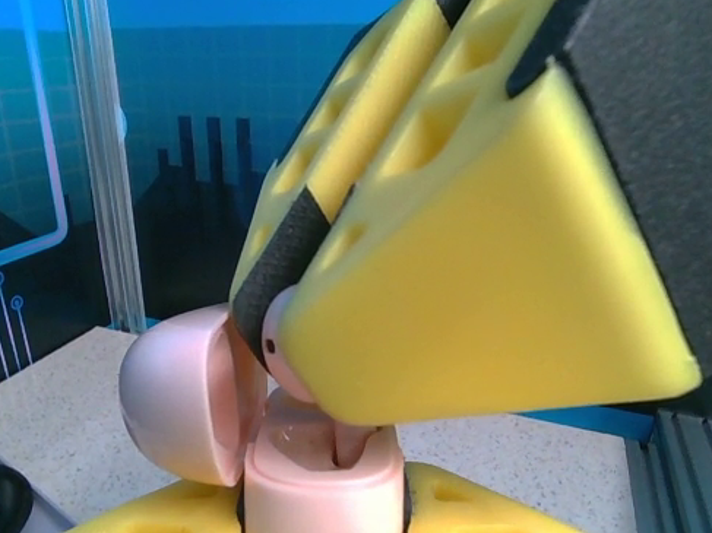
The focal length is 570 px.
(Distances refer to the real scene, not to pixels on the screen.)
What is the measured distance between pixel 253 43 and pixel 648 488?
63.5 cm

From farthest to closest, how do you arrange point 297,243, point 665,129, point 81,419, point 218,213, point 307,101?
1. point 218,213
2. point 307,101
3. point 81,419
4. point 297,243
5. point 665,129

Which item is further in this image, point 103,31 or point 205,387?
point 103,31

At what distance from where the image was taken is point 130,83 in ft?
2.429

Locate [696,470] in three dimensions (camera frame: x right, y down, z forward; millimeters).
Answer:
(327, 197, 557)

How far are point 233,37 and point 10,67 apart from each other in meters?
0.259

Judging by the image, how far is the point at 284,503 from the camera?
0.202 feet

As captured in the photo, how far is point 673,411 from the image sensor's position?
2.124ft

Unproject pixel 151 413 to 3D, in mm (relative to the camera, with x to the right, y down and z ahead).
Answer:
(-24, 17, 65)

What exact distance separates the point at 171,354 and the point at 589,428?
0.666 metres

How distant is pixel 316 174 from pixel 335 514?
0.150 feet

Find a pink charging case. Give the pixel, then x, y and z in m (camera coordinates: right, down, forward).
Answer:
[322, 524], at (-0.004, 0.028, 0.061)

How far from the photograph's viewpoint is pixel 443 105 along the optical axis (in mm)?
63

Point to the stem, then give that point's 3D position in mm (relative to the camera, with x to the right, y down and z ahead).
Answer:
[356, 444], at (0, 22, 71)

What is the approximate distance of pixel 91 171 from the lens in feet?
2.515

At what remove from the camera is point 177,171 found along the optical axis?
76.2 centimetres

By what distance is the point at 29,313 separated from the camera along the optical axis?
70.1cm

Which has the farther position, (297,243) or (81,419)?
(81,419)

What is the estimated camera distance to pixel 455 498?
0.246 ft
